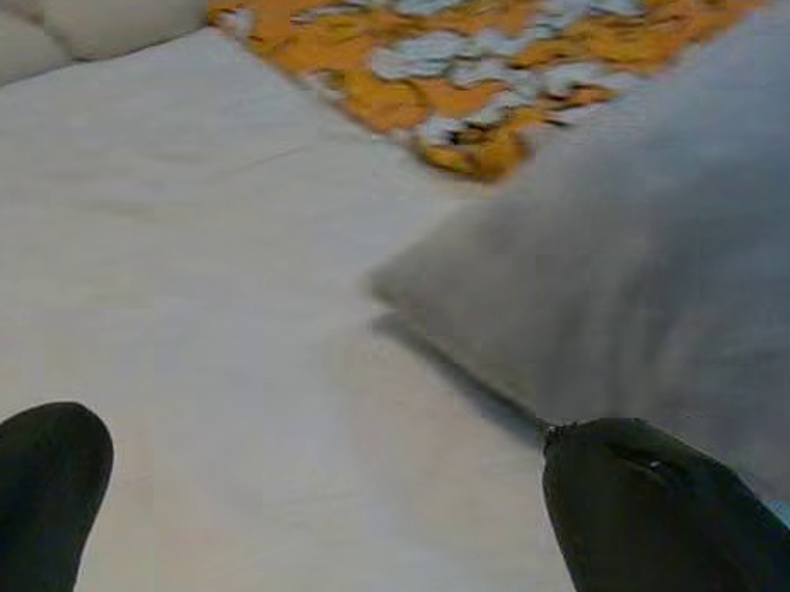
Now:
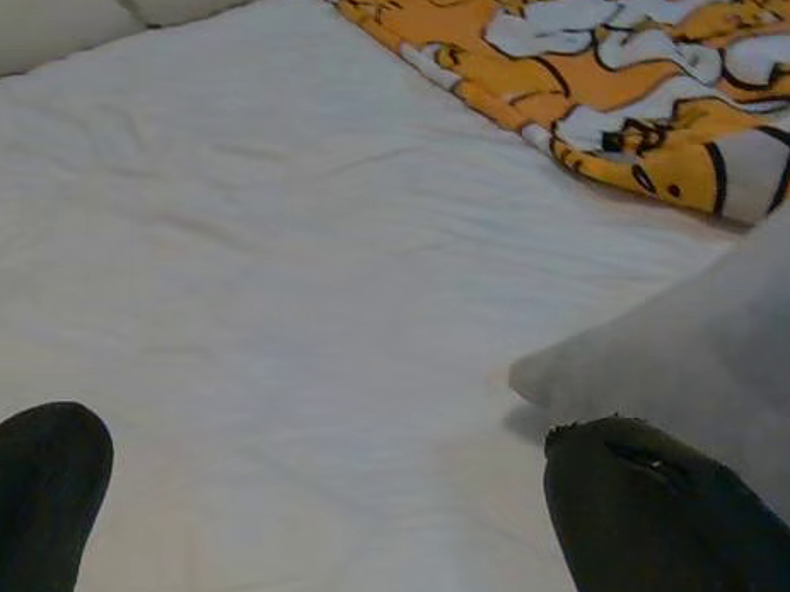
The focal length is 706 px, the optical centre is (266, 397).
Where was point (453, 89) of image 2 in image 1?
[337, 104]
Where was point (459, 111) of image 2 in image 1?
[340, 122]
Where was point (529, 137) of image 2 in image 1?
[395, 137]
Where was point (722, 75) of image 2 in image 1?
[540, 91]
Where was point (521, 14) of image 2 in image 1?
[394, 48]
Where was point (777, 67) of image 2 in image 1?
[576, 84]
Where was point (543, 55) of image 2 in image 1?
[409, 78]
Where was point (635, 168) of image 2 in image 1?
[469, 154]
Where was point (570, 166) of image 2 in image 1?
[424, 156]
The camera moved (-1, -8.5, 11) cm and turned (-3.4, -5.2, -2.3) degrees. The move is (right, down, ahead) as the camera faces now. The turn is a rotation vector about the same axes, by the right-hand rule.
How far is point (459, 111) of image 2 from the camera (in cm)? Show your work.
Match in image 1: (340, 122)
Lens distortion: small
Corrected for the turn = (340, 122) rotated by (3.4, 5.2, 2.3) degrees = (421, 73)
Shift in x = 421 − 459 = -38 px
Pixels from centre = 421 − 266 = 155 px
Depth = (focal length × move right − pixels from centre × move ahead) ÷ shift = (706 × (-1) − 155 × 11) ÷ (-38) = (-706 − 1705) ÷ (-38) = -2411 ÷ (-38) = 63.4 cm
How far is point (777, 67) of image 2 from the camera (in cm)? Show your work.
Match in image 1: (576, 84)
Lens distortion: small
Corrected for the turn = (576, 84) rotated by (3.4, 5.2, 2.3) degrees = (681, 31)
Shift in x = 681 − 777 = -96 px
Pixels from centre = 681 − 266 = 415 px
Depth = (focal length × move right − pixels from centre × move ahead) ÷ shift = (706 × (-1) − 415 × 11) ÷ (-96) = (-706 − 4565) ÷ (-96) = -5271 ÷ (-96) = 54.9 cm
